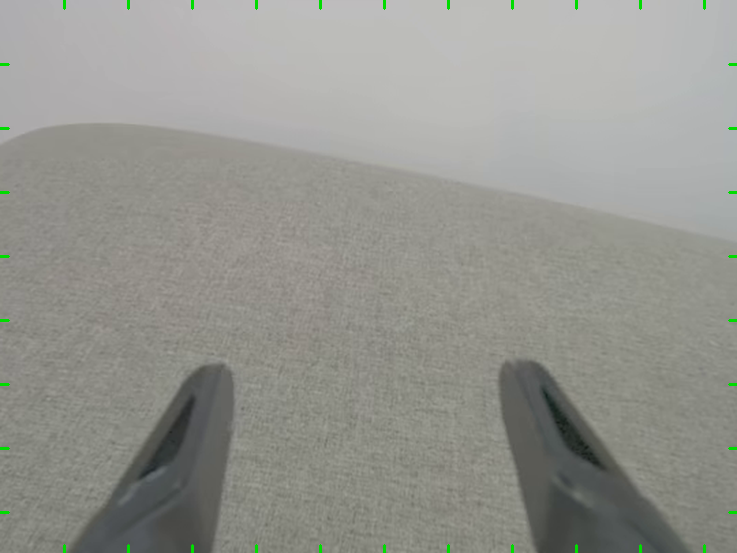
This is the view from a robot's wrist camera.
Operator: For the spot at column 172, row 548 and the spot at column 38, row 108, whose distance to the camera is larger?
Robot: The spot at column 38, row 108.
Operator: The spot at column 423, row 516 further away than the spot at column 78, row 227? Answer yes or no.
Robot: No.
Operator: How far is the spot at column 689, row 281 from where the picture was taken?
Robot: 39.7 cm.
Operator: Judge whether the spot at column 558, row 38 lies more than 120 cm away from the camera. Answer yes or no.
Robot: No.
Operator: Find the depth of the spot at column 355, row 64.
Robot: 59.7 cm.
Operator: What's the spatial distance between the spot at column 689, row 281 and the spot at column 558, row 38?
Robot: 27.1 cm.
